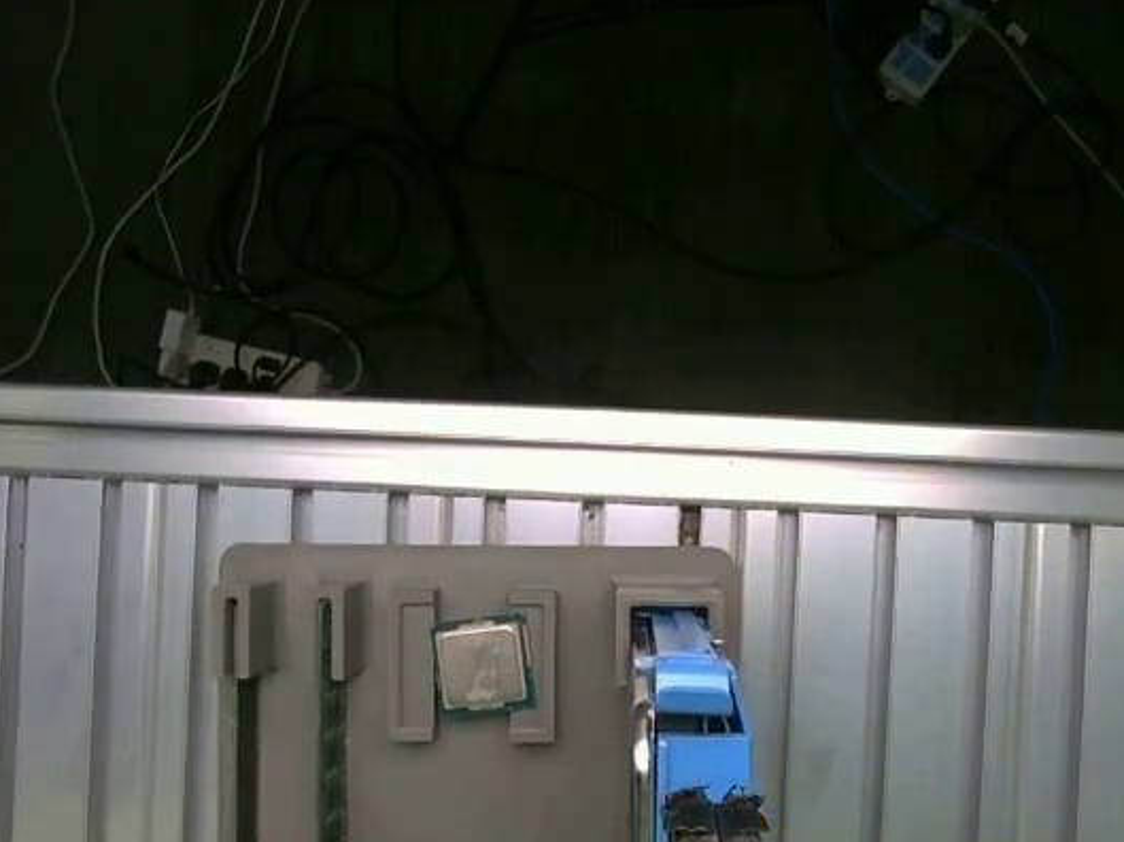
Operator: A point one quarter of the way from the processor chip at <481, 653> toward the power strip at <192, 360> lies on which side of the processor chip at <481, 653>, left or right?
Robot: left
Operator: Suppose a radar at the camera lens pinged once. Would the echo off the power strip arrive after the echo off the processor chip at <481, 653>?
Robot: yes
Operator: After a horizontal flip of the picture, which one should I tell a viewer is the leftmost, the processor chip at <481, 653> or the power strip?
Robot: the processor chip
Operator: If the photo were rotated 90 degrees clockwise, which would be further right: the processor chip at <481, 653> or the power strip?
Robot: the power strip
Operator: If the camera's far clipping plane were pulled steadily inward, which of the processor chip at <481, 653> or the power strip would get clipped first?
Robot: the power strip
